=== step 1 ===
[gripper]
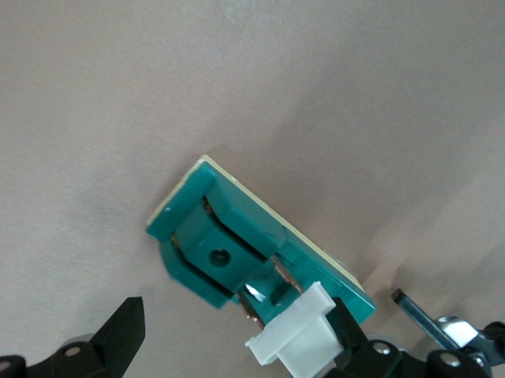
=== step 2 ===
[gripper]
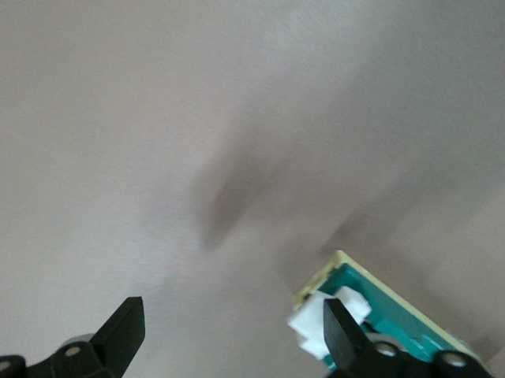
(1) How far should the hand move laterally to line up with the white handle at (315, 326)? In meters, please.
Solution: Right 0.042 m
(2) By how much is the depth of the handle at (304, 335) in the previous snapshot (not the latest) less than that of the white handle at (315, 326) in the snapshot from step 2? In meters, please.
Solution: 0.030 m
